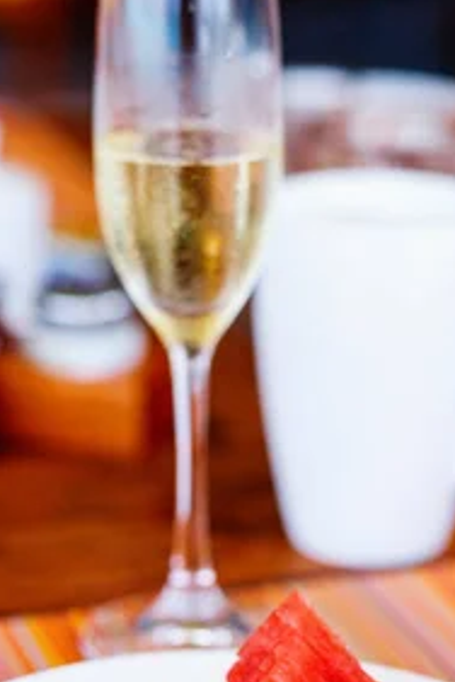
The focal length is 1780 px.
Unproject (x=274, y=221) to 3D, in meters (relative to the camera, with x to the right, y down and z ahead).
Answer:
(0.02, -0.06, 0.87)

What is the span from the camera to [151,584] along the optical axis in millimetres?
858

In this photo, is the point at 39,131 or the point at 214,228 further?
the point at 39,131

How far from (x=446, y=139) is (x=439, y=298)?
0.41 m

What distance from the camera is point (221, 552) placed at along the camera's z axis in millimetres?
895

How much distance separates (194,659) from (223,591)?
6.4 inches

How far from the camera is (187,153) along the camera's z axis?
0.77 meters

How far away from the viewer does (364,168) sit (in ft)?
3.63

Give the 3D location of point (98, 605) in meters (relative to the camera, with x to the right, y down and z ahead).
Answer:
(-0.06, 0.12, 0.83)

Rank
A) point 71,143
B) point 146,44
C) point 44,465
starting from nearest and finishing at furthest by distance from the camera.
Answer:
1. point 146,44
2. point 44,465
3. point 71,143

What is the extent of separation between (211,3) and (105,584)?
28cm

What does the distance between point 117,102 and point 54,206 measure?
0.70 meters

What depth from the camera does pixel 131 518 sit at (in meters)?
0.93

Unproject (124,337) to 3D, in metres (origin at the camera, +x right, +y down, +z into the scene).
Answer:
(-0.06, 0.00, 1.00)

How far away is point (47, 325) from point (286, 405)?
0.17 metres

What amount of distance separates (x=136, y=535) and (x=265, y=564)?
7 cm

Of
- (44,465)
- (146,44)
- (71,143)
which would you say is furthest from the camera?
(71,143)

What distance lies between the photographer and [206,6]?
0.76 meters

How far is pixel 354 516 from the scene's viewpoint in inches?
34.9

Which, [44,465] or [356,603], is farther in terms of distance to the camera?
[44,465]

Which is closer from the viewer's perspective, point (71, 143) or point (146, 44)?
point (146, 44)

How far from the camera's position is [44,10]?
4.10m

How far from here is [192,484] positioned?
814 mm
